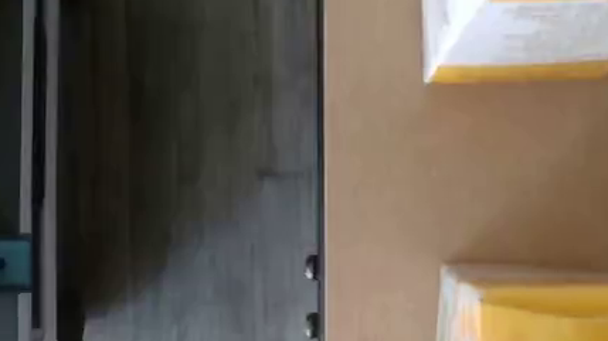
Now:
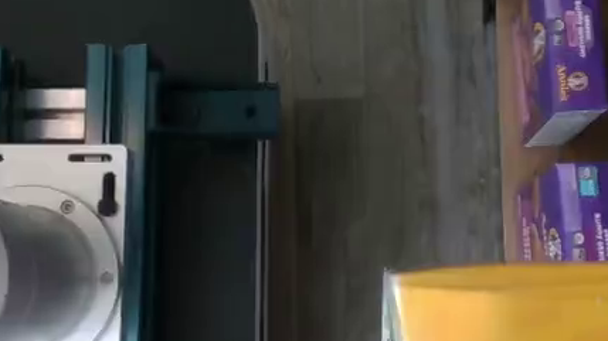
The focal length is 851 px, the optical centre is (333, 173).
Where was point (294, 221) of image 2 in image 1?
[126, 96]
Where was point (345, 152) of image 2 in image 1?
[178, 26]
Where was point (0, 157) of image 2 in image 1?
out of view
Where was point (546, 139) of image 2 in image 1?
hidden
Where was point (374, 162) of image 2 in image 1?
[208, 36]
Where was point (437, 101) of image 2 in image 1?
out of view
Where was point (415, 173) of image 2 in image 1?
[250, 48]
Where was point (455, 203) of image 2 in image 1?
[289, 78]
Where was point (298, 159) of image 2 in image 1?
[130, 33]
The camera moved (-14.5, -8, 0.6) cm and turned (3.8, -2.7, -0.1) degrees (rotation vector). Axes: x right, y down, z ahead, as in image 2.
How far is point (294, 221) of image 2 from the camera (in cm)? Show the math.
In image 1: (126, 96)
Lens distortion: small
With the camera's turn undone = (126, 96) rotated by (-3.8, 2.7, 0.1) degrees = (169, 153)
Disparity in x = 169 - 294 = -125 px
Pixels from centre = 169 - 333 = -164 px
Depth = (focal length × move right - pixels from centre × move ahead) / disparity = (851 × (-14.5) - (-164) × 0.6) / (-125) = (-12339.5 - (-98.4)) / (-125) = -12241.1 / (-125) = 97.9 cm
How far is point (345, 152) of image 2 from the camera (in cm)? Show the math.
In image 1: (178, 26)
Lens distortion: small
With the camera's turn undone = (178, 26) rotated by (-3.8, 2.7, 0.1) degrees = (221, 84)
Disparity in x = 221 - 345 = -124 px
Pixels from centre = 221 - 333 = -112 px
Depth = (focal length × move right - pixels from centre × move ahead) / disparity = (851 × (-14.5) - (-112) × 0.6) / (-124) = (-12339.5 - (-67.2)) / (-124) = -12272.3 / (-124) = 99.0 cm
